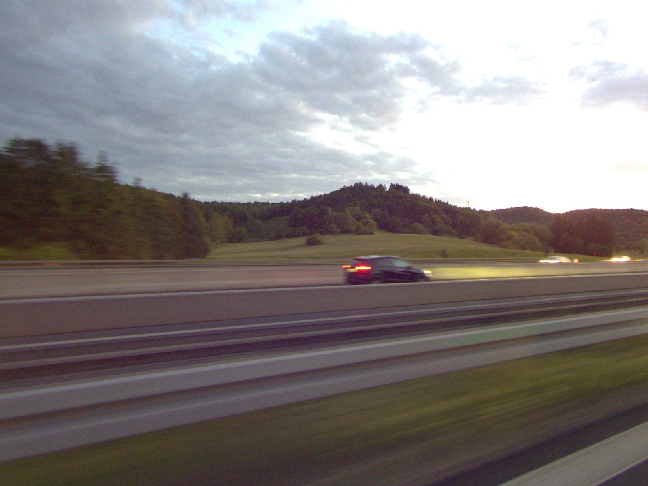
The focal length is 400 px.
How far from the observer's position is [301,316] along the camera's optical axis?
2.89 meters

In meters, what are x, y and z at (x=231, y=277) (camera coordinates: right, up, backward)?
(-4.18, -1.52, -18.47)

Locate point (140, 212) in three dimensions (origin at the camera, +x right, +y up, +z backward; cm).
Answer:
(-3406, 535, -7617)

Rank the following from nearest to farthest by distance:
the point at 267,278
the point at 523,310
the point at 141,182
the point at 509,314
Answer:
the point at 509,314
the point at 523,310
the point at 267,278
the point at 141,182

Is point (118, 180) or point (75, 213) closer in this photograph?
point (75, 213)

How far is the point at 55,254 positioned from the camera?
2239 inches

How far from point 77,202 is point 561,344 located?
75420 millimetres

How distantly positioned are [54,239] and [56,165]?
1112cm

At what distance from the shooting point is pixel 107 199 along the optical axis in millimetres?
67559

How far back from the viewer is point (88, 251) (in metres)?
63.3

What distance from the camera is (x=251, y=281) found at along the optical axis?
1882 centimetres

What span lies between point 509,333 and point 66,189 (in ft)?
243

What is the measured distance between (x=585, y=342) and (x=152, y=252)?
8190cm

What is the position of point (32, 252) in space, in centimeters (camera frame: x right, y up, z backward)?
(-3866, -121, -5490)

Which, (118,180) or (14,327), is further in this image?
(118,180)

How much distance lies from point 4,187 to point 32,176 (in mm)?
4962

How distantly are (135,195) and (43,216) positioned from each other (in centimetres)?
1593

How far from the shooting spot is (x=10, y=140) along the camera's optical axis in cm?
6531

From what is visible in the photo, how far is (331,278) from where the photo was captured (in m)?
16.0

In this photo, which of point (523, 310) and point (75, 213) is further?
point (75, 213)

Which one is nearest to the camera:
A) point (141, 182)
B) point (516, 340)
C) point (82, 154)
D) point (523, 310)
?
point (516, 340)

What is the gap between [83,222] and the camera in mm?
63349

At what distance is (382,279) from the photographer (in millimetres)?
17332
